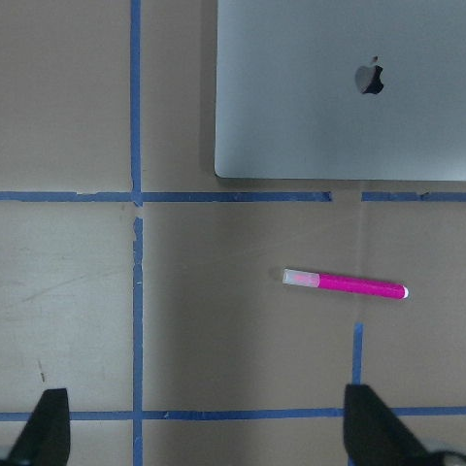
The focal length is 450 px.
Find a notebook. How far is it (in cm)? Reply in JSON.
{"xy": [347, 86], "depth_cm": 45.7}
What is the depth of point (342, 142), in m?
0.46
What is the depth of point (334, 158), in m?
0.46
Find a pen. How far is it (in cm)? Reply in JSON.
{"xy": [347, 282], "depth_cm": 47.7}
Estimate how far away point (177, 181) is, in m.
0.47
